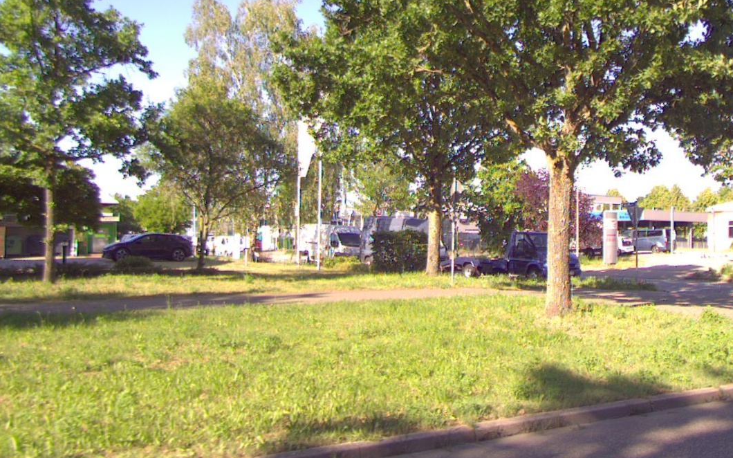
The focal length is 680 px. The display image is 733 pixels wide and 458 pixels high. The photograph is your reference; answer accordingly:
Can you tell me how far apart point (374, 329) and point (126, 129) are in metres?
9.26

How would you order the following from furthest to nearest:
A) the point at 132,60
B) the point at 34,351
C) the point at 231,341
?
the point at 132,60 > the point at 231,341 > the point at 34,351

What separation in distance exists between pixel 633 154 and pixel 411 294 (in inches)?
229

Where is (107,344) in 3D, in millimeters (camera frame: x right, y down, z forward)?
(-3277, 1411, 9010)

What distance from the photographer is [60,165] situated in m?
19.9

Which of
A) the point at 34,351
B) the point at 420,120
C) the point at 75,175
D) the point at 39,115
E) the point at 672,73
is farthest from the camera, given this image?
the point at 420,120

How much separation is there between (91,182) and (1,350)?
42.4 ft

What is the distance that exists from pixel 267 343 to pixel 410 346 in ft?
6.18

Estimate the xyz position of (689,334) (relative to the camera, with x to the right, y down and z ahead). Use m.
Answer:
(4.72, 1.48, 9.58)

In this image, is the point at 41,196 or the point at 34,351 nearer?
the point at 34,351

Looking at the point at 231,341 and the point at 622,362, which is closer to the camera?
the point at 622,362

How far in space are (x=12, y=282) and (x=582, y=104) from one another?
12464 mm

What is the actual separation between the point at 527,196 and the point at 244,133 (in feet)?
81.3

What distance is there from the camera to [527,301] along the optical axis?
1357 centimetres

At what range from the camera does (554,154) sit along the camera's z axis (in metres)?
11.9

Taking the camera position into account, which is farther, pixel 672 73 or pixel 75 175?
pixel 75 175

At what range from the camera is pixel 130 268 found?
2138 centimetres

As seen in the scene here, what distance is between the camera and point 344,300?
13.6 m

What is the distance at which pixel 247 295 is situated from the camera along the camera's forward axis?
14750mm

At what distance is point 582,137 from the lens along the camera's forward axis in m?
12.3

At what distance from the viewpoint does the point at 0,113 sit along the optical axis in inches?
642

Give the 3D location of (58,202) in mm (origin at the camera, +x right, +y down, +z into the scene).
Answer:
(-8325, -694, 19341)

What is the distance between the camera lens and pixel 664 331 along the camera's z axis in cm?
891
